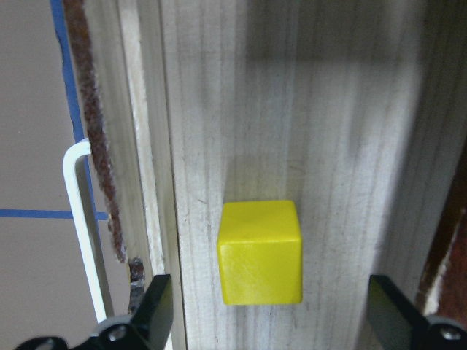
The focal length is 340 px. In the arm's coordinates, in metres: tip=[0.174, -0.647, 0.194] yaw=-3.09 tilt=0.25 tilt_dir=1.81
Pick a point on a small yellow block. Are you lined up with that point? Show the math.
Small yellow block: pixel (260, 237)
Where the gripper would land: (253, 180)
Error right in the image ≈ 0.000 m
Error up in the image ≈ -0.011 m
Image right, in the arm's axes = (cos(yaw), sin(yaw)) = (cos(-3.09), sin(-3.09)) = (-0.999, -0.052)
Image up, in the arm's axes = (-sin(yaw), cos(yaw)) = (0.052, -0.999)
Move = error right * image right + error up * image up = 0.000 * (-0.999, -0.052) + (-0.011) * (0.052, -0.999) = (-0.001, 0.011) m
New position = tip + move = (0.174, -0.647) + (-0.001, 0.011) = (0.173, -0.636) m
Distance to move = sqrt((-0.001)^2 + 0.011^2) = 0.011 m
Lined up (within 0.02 m)? 0.011 < 0.02, so yes
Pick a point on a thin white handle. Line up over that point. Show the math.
Thin white handle: pixel (75, 156)
Where the gripper would land: (253, 180)
Error right in the image ≈ -0.100 m
Error up in the image ≈ 0.033 m
Image right, in the arm's axes = (cos(yaw), sin(yaw)) = (cos(-3.09), sin(-3.09)) = (-0.999, -0.052)
Image up, in the arm's axes = (-sin(yaw), cos(yaw)) = (0.052, -0.999)
Move = error right * image right + error up * image up = -0.100 * (-0.999, -0.052) + 0.033 * (0.052, -0.999) = (0.102, -0.028) m
New position = tip + move = (0.174, -0.647) + (0.102, -0.028) = (0.276, -0.675) m
Distance to move = sqrt(0.102^2 + (-0.028)^2) = 0.106 m
Lined up before moving (within 0.02 m)? 0.106 >= 0.02, so no
